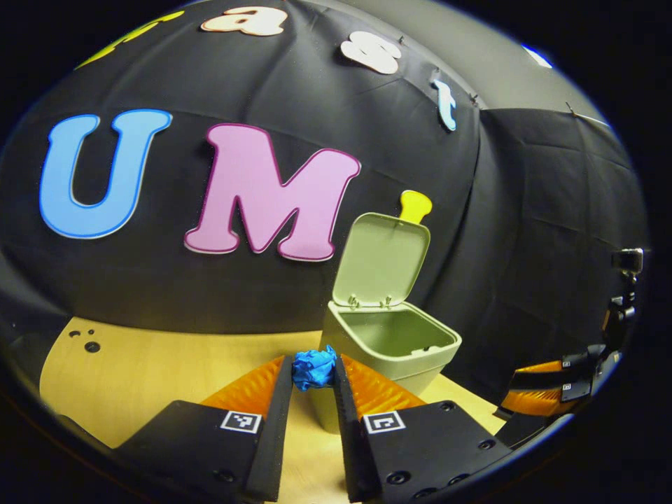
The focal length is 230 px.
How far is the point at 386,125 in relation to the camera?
20.75 inches

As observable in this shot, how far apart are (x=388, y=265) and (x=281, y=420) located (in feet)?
1.28

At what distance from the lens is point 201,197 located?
360 millimetres

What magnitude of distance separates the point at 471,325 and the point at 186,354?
107.1 cm

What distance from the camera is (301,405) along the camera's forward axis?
0.39m

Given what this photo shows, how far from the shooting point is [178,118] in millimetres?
267

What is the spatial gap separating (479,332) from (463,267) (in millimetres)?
340

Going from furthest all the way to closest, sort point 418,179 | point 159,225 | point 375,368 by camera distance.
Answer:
point 418,179 > point 159,225 > point 375,368

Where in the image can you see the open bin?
(390, 343)

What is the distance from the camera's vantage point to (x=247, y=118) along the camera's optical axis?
34.4 centimetres

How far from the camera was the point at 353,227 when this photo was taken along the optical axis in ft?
1.23

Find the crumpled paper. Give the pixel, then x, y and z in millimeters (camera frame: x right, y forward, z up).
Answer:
(314,368), at (-11, 115, -78)

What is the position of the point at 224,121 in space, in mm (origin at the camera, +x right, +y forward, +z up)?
(-203, 321, 289)

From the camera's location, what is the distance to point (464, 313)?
0.85m

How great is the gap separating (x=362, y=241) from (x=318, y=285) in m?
0.27

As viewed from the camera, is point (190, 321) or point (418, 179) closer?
point (190, 321)

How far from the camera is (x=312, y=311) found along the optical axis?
63.7cm

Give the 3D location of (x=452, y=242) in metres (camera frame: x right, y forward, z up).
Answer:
(0.537, 0.931, 0.052)

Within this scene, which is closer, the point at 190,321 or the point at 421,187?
the point at 190,321
